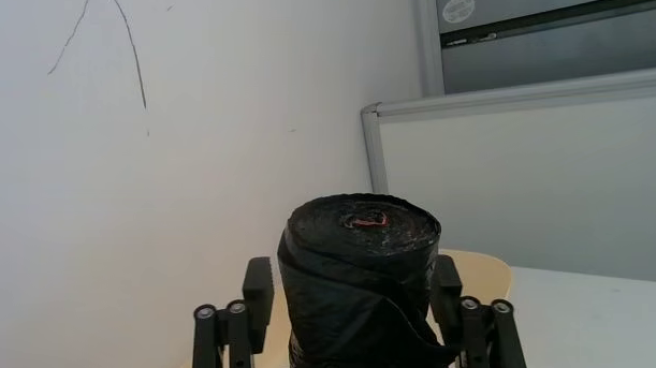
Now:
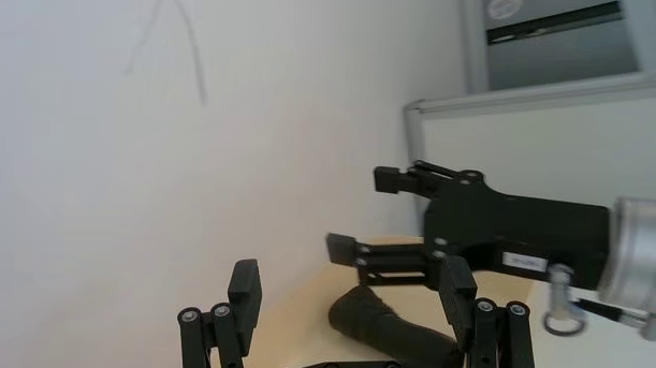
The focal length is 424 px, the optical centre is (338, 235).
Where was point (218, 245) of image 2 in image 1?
[166, 259]
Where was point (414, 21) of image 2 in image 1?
[369, 23]
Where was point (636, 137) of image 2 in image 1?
[585, 141]
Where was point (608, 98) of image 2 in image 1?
[558, 102]
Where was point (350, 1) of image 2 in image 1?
[303, 1]
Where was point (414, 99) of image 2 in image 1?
[371, 102]
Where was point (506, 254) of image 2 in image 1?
moved
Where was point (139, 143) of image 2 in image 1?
[71, 150]
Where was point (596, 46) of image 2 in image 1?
[544, 52]
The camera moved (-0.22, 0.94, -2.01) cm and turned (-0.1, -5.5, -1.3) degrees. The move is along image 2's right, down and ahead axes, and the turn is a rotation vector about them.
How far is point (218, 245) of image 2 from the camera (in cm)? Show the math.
Same point in image 1: (166, 259)
Lens distortion: small
Without the rotation = (166, 259) rotated by (0.1, 5.5, 1.3) degrees = (211, 254)
Disparity in y = 254 - 245 = 9 px, too small to triangulate
Estimated depth ~ 48.2 cm
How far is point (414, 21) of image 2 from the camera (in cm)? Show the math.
Same point in image 1: (369, 23)
Lens distortion: small
Without the rotation = (369, 23) rotated by (0.1, 5.5, 1.3) degrees = (415, 21)
Disparity in x = 415 - 414 = 1 px, too small to triangulate
Estimated depth ~ 76.2 cm
